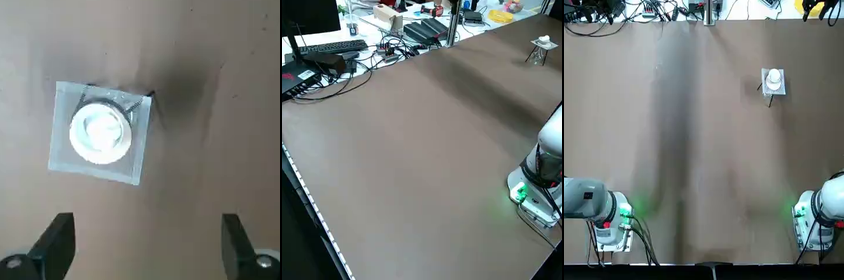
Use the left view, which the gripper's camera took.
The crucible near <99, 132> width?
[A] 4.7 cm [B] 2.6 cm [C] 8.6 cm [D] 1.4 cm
C
